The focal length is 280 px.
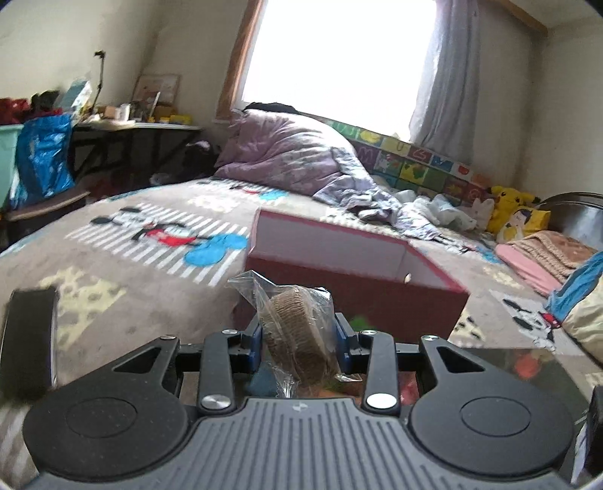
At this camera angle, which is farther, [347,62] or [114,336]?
[347,62]

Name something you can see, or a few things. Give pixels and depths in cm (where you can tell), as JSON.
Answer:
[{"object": "bagged brown roll", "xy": [296, 332], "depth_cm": 12.6}, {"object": "pink box", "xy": [354, 287], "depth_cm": 27.7}, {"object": "black phone", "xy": [28, 339]}]

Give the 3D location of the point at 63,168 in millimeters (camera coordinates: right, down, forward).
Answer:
(-983, -347, 832)

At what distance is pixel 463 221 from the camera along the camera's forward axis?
1375 millimetres

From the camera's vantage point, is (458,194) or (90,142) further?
(458,194)

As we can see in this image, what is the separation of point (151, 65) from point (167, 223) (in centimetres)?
187.9

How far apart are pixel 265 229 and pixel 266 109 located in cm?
120.4

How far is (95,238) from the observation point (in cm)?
42.4

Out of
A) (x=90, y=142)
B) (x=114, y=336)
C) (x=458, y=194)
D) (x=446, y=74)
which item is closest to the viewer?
(x=114, y=336)

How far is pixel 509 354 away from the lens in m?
0.325

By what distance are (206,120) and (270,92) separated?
47.1cm

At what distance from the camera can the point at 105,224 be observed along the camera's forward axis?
1.620 feet

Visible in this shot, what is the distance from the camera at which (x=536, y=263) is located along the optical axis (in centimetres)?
84.5

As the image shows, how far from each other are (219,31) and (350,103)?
42.93 inches

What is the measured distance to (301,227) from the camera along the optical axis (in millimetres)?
459

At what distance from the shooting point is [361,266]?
492 millimetres

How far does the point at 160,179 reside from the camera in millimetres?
1566

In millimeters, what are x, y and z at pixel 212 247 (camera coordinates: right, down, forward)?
(-163, -8, 519)
